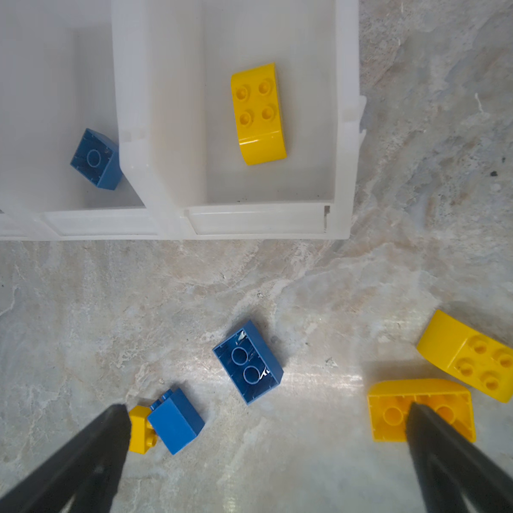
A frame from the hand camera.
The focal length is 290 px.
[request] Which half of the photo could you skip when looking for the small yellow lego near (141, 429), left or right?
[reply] Right.
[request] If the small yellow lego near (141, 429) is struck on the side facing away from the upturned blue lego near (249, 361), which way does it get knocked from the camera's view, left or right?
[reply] Right.
